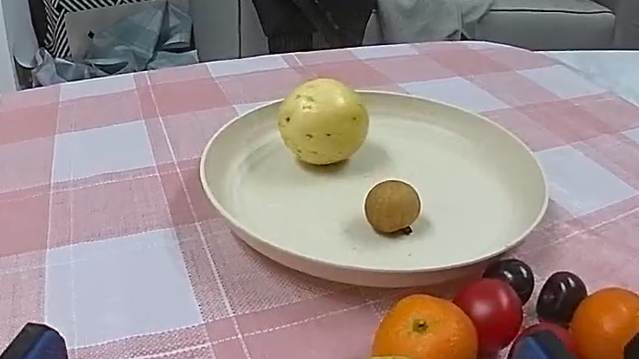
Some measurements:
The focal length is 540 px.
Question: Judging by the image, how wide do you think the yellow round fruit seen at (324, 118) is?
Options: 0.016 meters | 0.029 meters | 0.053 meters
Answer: 0.053 meters

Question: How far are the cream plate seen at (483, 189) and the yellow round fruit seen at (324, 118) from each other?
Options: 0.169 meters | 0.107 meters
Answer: 0.107 meters

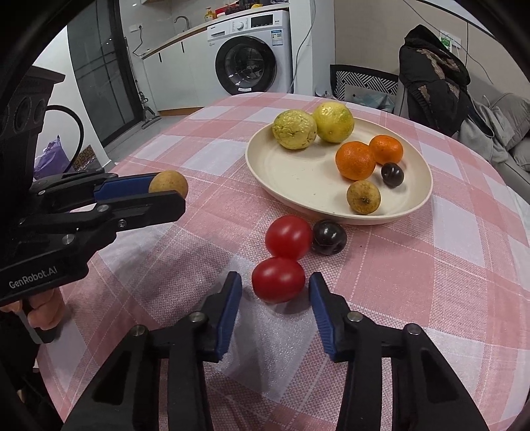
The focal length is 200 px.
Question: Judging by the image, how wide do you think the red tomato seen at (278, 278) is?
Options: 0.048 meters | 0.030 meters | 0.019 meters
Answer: 0.030 meters

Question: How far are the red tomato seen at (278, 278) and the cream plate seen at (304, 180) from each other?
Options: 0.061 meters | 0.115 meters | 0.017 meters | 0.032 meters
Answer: 0.115 meters

